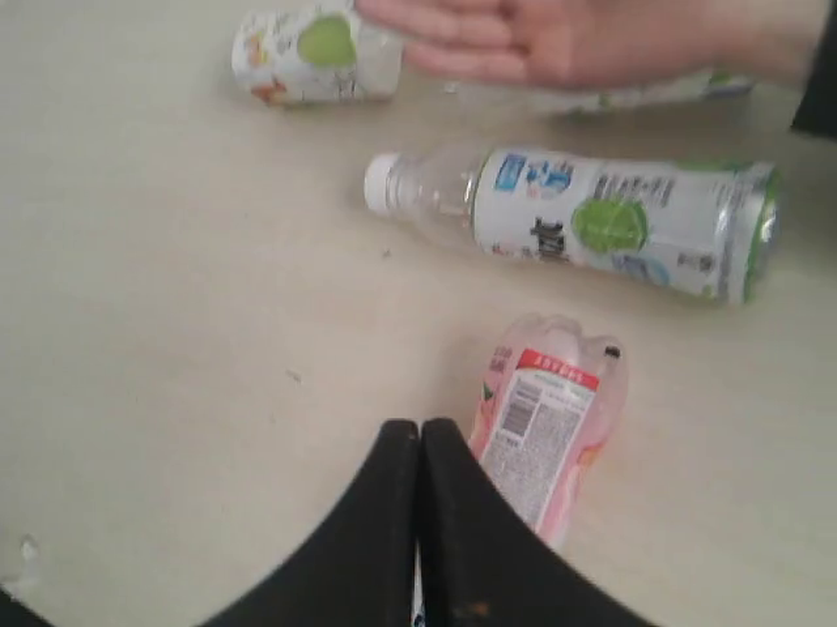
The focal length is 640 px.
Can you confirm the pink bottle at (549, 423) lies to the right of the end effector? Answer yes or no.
Yes

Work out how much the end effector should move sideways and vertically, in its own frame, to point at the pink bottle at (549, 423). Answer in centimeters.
6.0 centimeters right, 8.3 centimeters down.

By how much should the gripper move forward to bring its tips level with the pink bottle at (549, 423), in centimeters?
14.7 centimeters forward.

